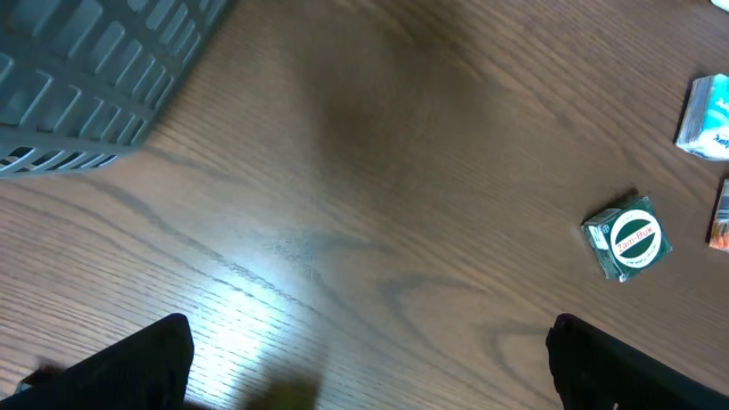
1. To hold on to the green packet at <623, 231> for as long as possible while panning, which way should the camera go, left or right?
Right
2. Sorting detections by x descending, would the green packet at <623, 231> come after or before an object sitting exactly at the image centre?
Before
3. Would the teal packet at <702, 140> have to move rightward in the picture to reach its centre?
No
